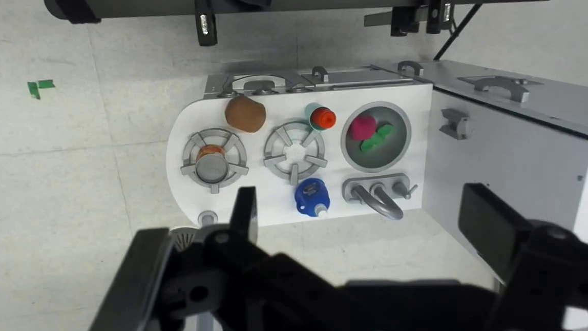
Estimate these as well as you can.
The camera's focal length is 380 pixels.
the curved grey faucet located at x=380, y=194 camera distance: 33.4 in
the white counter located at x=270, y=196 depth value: 33.3 in
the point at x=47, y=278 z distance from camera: 51.7 in
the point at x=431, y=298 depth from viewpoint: 3.6 in
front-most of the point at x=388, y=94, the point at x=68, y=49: The point at x=388, y=94
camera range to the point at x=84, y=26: 41.7 in
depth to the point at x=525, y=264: 3.8 in
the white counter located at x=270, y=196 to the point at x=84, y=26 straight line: 29.3 in
